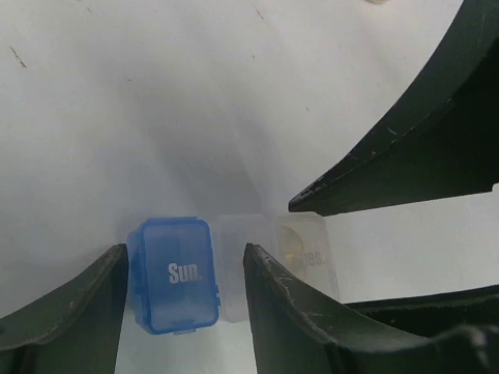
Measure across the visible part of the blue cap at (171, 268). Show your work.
Real size ≈ 4.0 cm
Opposite edges: (166, 219), (179, 331)
Size in pixels = √((179 − 166)² + (331 − 219)²) = 113 px
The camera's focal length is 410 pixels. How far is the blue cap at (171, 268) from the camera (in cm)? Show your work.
Distance = focal length × real size / size in pixels = 410 × 4.0 / 113 = 14.5 cm
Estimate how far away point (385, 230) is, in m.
0.224
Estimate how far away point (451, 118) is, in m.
0.117
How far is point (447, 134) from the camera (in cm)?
12.4
